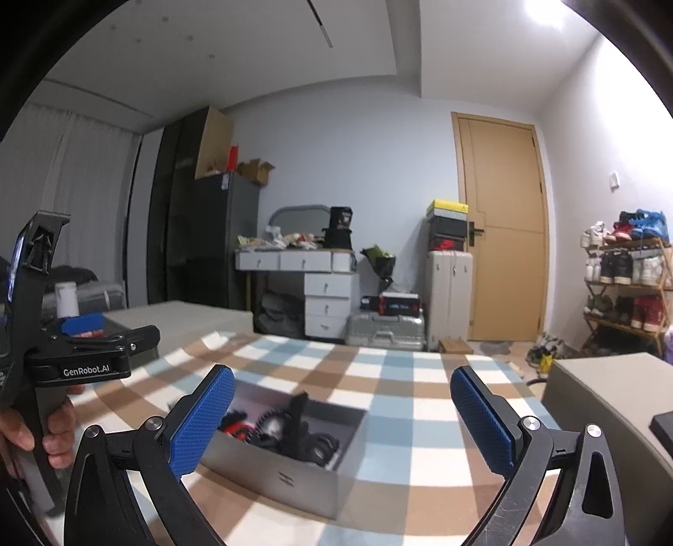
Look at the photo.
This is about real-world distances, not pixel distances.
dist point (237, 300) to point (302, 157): 146 centimetres.
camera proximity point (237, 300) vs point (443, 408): Point (443, 408).
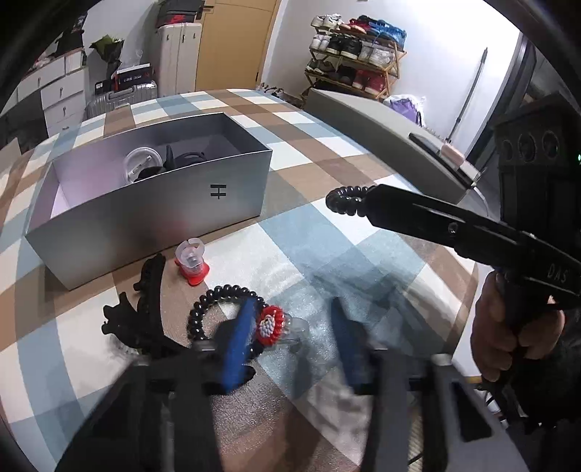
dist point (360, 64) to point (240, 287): 160 centimetres.
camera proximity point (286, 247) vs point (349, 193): Point (349, 193).
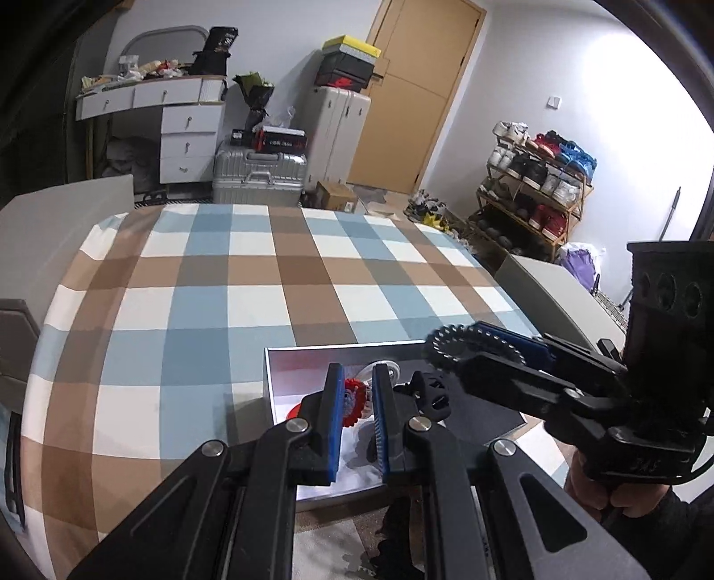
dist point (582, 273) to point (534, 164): 63 centimetres.
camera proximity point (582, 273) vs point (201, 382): Point (201, 382).
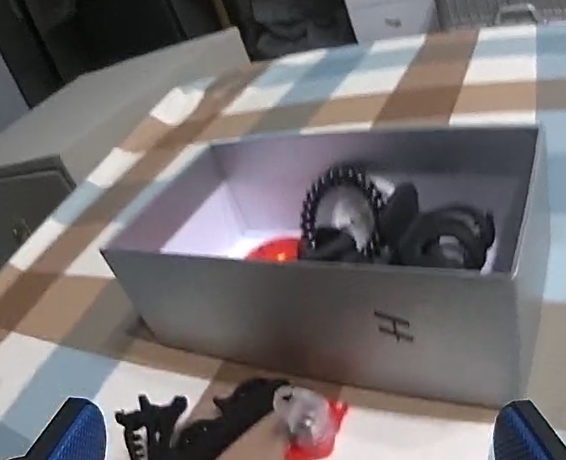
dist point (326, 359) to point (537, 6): 137 centimetres.
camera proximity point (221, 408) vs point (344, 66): Point (221, 408).
